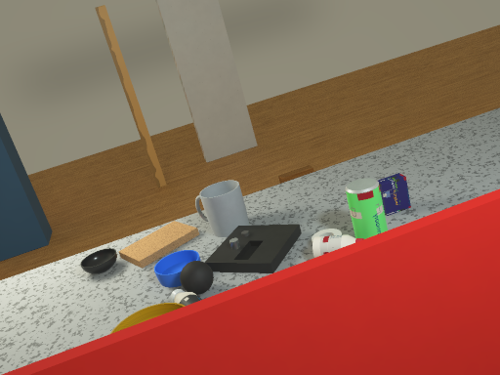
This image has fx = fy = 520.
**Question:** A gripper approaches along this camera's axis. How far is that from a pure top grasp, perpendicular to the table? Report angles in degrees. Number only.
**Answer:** 70

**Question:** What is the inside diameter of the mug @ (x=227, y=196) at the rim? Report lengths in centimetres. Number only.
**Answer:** 9.5

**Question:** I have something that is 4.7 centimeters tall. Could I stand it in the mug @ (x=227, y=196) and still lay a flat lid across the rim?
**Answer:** yes

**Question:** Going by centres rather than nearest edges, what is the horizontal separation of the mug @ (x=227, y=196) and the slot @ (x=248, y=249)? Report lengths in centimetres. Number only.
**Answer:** 19.3

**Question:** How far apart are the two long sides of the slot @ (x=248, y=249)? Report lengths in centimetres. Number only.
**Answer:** 3.5

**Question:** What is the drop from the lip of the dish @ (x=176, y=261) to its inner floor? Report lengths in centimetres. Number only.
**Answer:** 2.6

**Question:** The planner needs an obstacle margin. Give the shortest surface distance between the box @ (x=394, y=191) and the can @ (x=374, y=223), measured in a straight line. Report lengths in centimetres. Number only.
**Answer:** 6.3

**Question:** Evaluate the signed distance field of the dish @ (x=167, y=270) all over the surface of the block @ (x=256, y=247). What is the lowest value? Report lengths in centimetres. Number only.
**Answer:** 1.2

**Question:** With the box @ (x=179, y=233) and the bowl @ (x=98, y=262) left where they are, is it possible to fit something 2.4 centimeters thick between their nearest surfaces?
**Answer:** no

